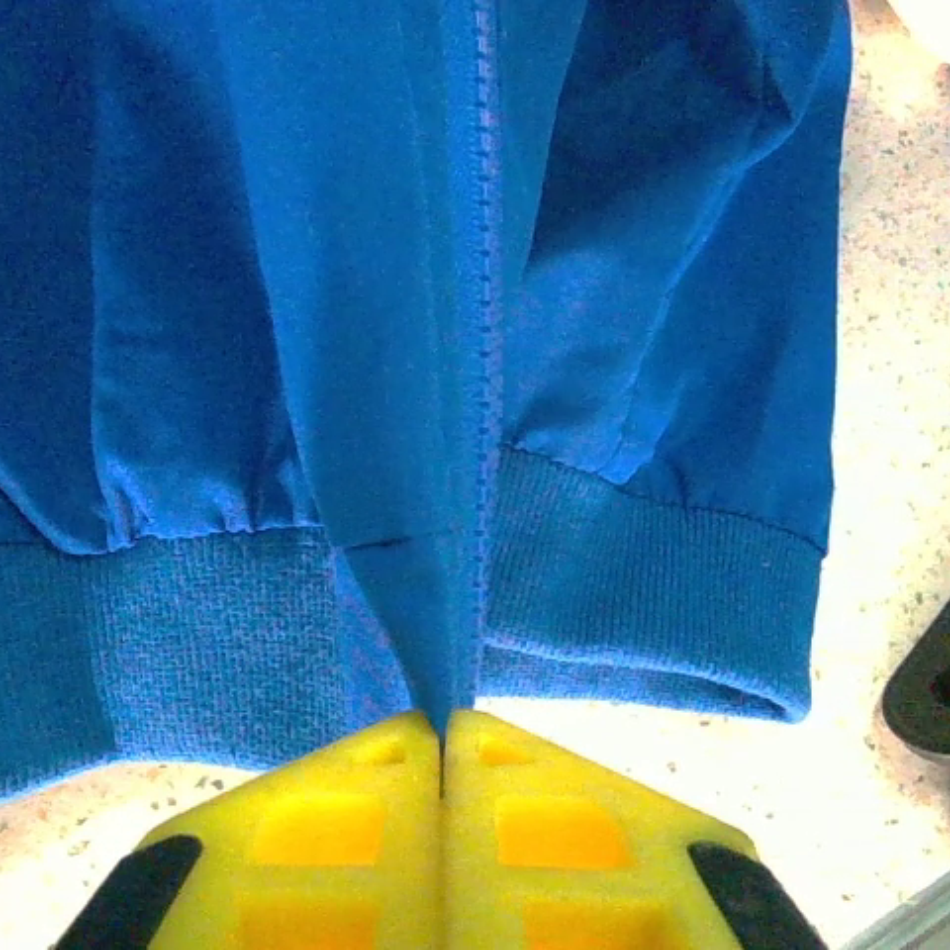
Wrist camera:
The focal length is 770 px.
Operator: Along the approach direction, how far must the gripper still advance to reach the ribbed hem at (194, 654)? Use a full sentence.
Robot: Projected onto the approach axis, the distance from the fingertips to the ribbed hem at (194, 654) comes to 0.047 metres.
Operator: The ribbed hem at (194, 654) left of the gripper?
Robot: yes
